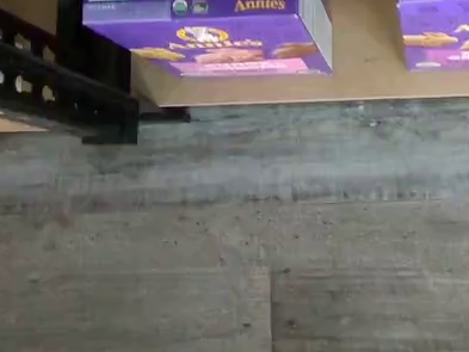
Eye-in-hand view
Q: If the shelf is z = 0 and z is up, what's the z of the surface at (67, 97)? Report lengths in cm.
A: It's 6.7 centimeters up.
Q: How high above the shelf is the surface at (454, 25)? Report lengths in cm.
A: It's 14.9 centimeters up.
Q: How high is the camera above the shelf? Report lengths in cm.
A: It's 61.4 centimeters up.
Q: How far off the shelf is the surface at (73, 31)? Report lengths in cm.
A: It's 7.6 centimeters up.
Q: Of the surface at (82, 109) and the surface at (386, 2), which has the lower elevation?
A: It's the surface at (386, 2).
